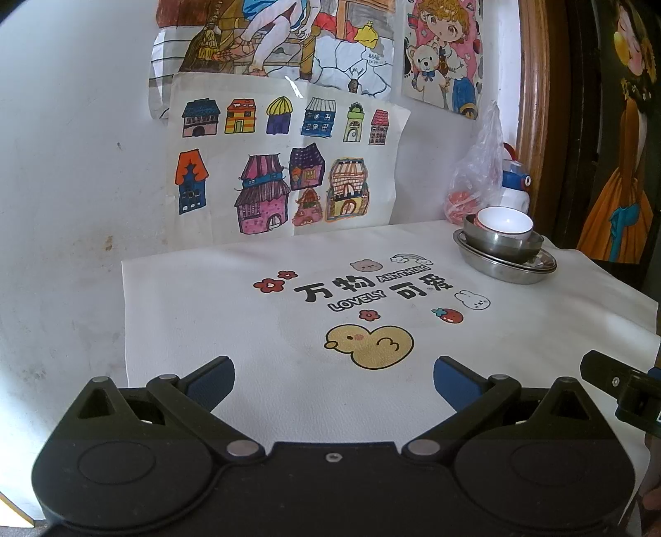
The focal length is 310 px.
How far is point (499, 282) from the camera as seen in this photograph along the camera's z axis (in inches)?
14.44

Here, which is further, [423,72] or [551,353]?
[423,72]

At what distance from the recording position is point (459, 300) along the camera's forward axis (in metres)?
0.316

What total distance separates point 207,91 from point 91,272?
0.898ft

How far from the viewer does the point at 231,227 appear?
0.405 m

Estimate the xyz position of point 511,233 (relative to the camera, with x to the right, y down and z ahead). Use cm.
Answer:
(23.8, -6.9, 36.0)

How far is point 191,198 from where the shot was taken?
14.05 inches

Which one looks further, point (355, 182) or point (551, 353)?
point (355, 182)

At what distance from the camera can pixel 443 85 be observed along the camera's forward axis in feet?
1.617

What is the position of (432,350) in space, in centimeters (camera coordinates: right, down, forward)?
(8.0, 5.3, 23.7)

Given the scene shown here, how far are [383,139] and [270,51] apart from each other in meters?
0.241

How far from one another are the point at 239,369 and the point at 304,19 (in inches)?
17.50

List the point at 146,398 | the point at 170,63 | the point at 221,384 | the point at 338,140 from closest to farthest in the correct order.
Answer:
the point at 146,398
the point at 221,384
the point at 170,63
the point at 338,140

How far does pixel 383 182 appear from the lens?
0.513 m

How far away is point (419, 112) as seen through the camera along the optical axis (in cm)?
49.2

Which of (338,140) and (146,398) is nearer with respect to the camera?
(146,398)

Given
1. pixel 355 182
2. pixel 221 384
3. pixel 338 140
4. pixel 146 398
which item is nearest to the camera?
pixel 146 398

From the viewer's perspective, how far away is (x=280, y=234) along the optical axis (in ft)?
1.483

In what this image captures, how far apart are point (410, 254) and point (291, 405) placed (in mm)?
306

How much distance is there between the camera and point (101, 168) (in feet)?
0.892

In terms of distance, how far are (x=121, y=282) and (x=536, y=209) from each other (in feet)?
2.741

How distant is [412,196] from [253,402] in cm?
50.3

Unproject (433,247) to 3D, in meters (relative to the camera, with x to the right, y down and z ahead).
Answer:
(0.157, -0.058, 0.464)
